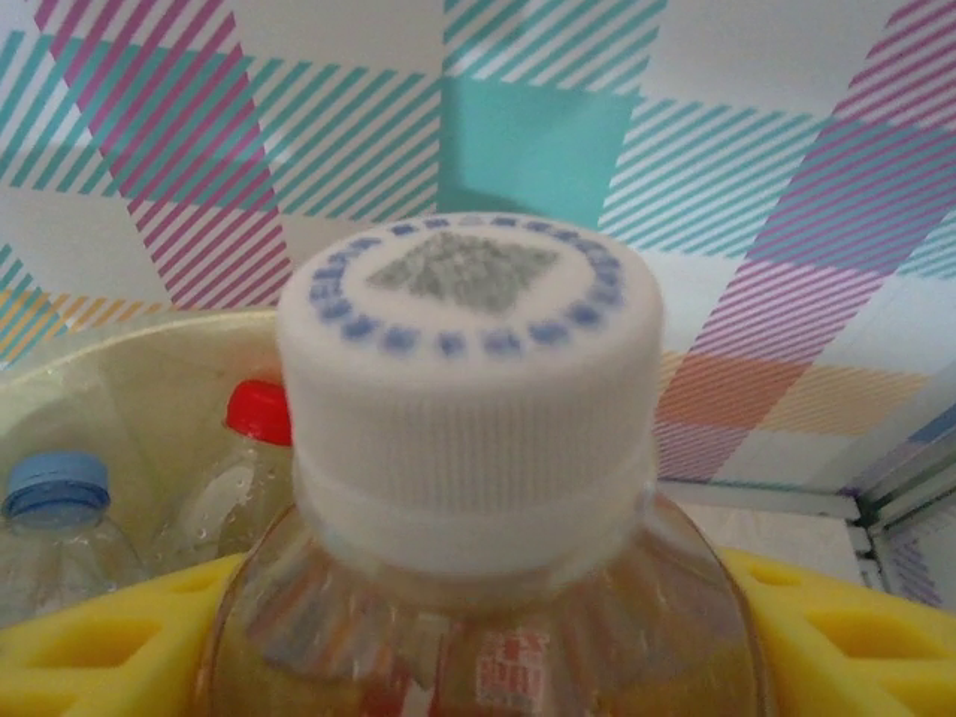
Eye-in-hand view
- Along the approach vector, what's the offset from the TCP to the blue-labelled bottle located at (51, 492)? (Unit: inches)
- ~3.8 in.
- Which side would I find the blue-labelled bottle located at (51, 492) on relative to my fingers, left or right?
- Left.
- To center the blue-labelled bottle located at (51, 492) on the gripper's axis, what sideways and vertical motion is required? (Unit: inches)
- Left 6.0 in, down 2.4 in.
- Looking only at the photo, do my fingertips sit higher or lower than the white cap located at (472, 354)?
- Lower.
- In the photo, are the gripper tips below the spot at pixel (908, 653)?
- No.
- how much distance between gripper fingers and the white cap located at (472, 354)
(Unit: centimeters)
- ~5.2 cm.
